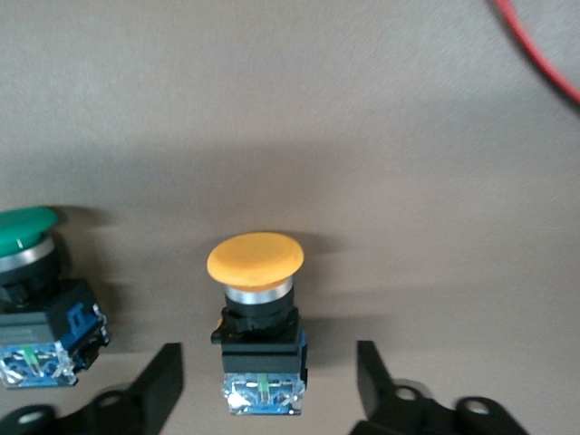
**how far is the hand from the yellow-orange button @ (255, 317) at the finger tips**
1.4 in.

